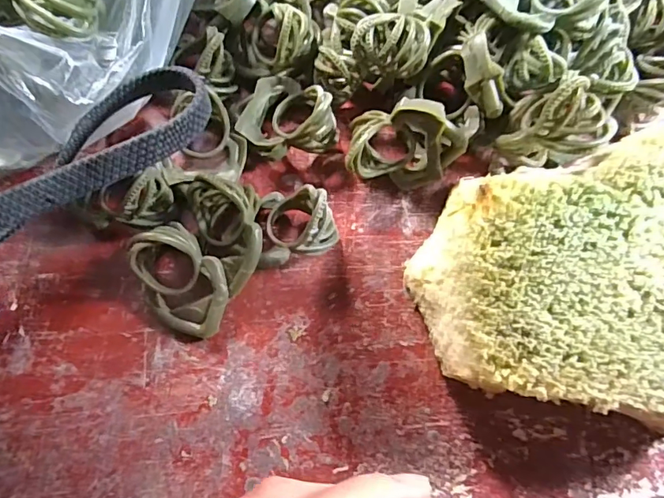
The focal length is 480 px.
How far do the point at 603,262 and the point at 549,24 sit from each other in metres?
0.090

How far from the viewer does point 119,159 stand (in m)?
0.125

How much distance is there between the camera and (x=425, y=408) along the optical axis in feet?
0.580

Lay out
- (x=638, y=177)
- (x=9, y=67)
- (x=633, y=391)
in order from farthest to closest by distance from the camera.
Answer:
(x=638, y=177)
(x=633, y=391)
(x=9, y=67)

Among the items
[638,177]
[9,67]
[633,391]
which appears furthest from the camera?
[638,177]

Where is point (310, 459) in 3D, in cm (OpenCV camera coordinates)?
(-0.8, 7.5, 16.8)

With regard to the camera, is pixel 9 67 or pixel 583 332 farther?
pixel 583 332

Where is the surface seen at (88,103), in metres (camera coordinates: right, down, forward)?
(-0.072, -0.042, 0.134)

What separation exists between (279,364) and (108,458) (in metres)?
0.067

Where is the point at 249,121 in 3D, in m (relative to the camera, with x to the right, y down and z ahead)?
(-0.034, -0.051, 0.189)

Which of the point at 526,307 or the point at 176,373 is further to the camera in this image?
the point at 176,373

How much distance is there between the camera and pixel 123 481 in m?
0.159

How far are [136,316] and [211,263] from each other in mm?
37

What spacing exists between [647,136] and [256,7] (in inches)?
6.02

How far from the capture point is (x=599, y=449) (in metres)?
0.180

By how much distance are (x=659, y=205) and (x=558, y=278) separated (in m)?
0.047

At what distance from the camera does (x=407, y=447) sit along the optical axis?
0.173 metres

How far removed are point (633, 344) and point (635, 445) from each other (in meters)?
0.058

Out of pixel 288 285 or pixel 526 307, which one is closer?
pixel 526 307

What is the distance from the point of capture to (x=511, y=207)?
0.159 m

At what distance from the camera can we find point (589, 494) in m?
0.176

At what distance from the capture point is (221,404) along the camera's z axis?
0.558ft

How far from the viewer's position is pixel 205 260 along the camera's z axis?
0.551 ft
